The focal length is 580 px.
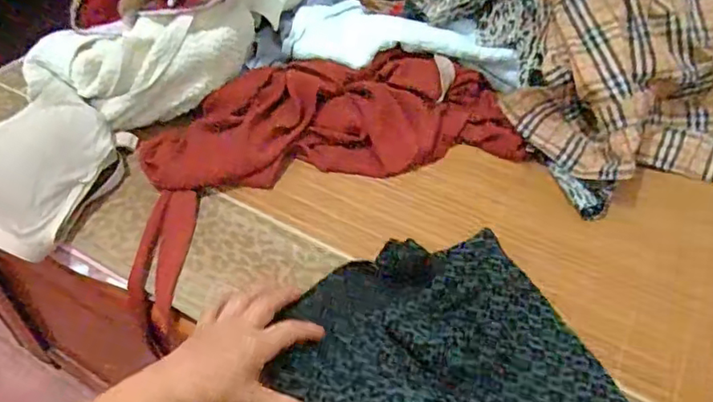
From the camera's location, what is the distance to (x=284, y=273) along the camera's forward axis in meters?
0.565

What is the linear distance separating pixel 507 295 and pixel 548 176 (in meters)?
0.179

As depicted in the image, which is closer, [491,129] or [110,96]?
[110,96]

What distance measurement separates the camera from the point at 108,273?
57.5cm

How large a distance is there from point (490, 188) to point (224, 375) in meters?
0.364

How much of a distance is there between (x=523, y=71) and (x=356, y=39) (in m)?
0.217

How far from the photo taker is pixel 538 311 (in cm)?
53.8

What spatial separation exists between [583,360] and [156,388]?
0.356 meters

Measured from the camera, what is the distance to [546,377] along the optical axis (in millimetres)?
492

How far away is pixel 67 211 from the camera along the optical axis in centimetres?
56.8

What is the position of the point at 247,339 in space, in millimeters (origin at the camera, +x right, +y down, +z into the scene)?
(-89, 113, 463)

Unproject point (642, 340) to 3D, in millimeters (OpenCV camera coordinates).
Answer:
(254, 125, 536)

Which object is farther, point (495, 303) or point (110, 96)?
point (110, 96)

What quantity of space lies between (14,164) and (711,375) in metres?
0.669

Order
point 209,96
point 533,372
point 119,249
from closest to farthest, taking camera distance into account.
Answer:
point 533,372, point 119,249, point 209,96

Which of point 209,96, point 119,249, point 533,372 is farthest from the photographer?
point 209,96

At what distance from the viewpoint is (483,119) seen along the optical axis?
699 millimetres

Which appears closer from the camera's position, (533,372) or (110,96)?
(533,372)

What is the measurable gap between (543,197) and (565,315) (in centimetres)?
14.2

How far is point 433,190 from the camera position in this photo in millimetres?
649

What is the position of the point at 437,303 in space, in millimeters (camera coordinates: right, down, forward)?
(73, 93, 529)

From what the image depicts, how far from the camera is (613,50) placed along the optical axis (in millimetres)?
630

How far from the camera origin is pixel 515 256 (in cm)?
60.5
